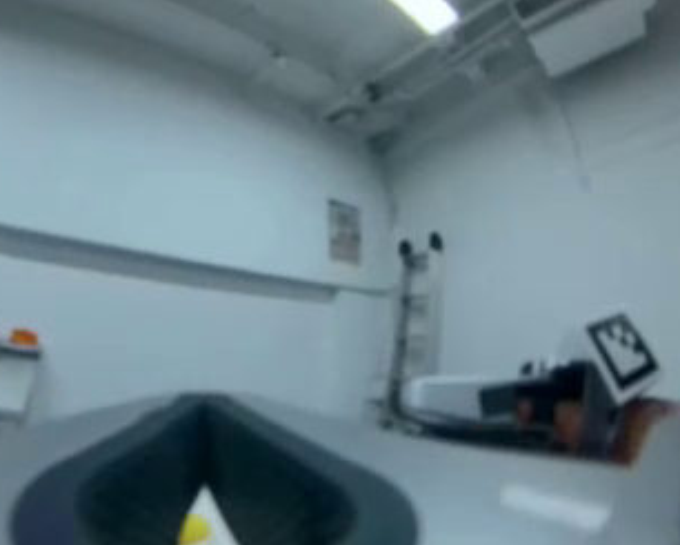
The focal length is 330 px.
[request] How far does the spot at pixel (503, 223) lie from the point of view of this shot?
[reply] 2973 millimetres
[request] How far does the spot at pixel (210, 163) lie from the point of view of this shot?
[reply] 2153 millimetres
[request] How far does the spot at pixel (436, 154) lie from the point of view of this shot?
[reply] 3450 millimetres
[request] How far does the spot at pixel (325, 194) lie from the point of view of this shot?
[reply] 3024 millimetres
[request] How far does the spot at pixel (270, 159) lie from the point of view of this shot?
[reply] 2575 millimetres
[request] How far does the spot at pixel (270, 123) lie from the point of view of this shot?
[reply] 2625 millimetres
